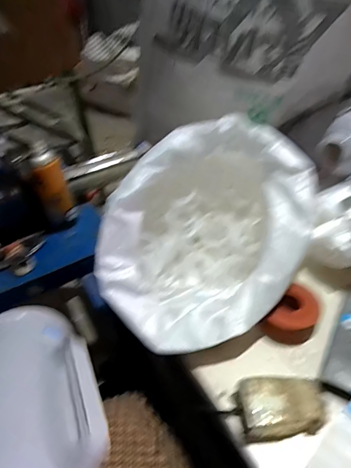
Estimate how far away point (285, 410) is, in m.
0.414
